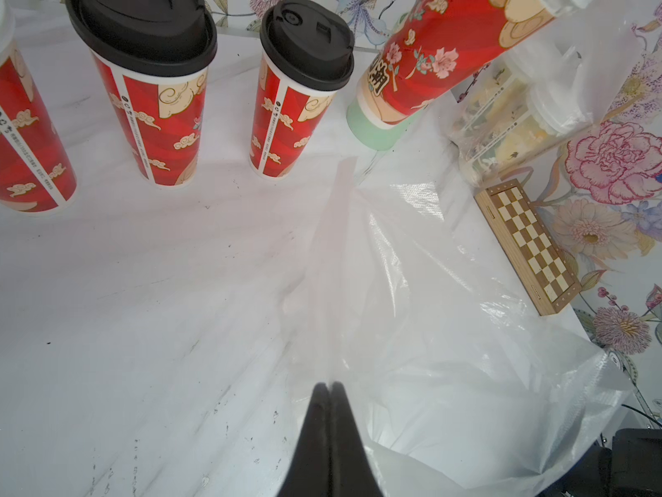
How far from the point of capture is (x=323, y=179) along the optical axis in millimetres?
416

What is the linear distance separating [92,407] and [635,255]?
832mm

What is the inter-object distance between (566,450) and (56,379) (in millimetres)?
597

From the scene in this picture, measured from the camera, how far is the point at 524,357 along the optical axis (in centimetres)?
46.1

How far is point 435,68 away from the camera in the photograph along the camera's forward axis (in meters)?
0.346

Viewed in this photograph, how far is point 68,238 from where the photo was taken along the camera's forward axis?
26.6 cm

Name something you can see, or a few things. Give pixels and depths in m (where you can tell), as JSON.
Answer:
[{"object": "clear plastic carrier bag", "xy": [430, 302]}, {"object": "small chessboard", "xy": [530, 245], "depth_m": 0.531}]

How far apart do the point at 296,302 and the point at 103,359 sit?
0.186 meters

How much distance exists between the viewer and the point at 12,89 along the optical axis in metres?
0.169

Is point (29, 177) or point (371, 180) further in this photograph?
point (371, 180)

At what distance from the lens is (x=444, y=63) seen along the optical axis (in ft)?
1.105

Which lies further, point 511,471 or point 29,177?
point 511,471

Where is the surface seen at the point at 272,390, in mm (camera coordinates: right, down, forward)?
(-62, 139, 295)

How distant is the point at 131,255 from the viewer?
0.283 metres

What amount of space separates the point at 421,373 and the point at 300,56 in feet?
1.200

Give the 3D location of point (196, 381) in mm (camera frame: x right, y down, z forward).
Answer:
(-130, 120, 271)

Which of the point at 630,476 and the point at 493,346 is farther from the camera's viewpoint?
the point at 493,346

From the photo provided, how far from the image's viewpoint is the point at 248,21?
47.7cm
